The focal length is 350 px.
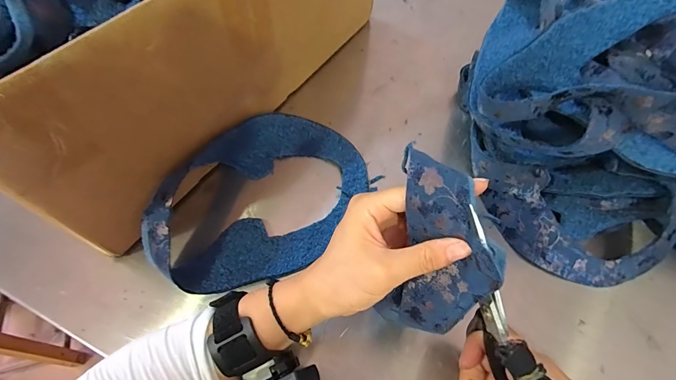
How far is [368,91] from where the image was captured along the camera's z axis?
19.53 inches

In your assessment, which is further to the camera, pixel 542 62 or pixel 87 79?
pixel 542 62

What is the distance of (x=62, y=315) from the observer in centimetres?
32.5

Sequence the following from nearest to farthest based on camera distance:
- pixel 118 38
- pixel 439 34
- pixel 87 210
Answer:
1. pixel 118 38
2. pixel 87 210
3. pixel 439 34

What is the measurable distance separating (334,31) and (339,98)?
0.095 m

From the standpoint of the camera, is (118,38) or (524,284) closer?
(118,38)

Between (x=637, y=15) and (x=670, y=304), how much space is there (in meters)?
0.291

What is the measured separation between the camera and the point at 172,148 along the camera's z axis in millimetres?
335

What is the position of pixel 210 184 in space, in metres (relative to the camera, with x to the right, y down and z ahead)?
(-0.155, -0.007, 0.422)

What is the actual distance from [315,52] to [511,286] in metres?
0.376

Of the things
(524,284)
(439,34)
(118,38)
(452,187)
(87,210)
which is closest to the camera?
(452,187)

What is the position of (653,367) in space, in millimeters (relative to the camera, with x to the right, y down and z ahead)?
(292, 164, 323)

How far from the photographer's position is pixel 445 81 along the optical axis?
509mm

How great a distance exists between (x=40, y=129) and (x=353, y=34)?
44.7 centimetres

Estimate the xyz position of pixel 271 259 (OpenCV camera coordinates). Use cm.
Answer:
(-6.9, 7.1, 35.5)

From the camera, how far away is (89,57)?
231mm

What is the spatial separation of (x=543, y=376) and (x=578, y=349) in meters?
0.172

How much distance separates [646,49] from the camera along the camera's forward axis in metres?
0.393

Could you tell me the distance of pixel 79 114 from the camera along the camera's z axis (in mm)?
247

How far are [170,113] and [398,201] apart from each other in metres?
0.222

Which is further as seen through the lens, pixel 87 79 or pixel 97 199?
pixel 97 199

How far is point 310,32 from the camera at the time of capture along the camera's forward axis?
0.444 m

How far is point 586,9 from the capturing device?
35.7cm
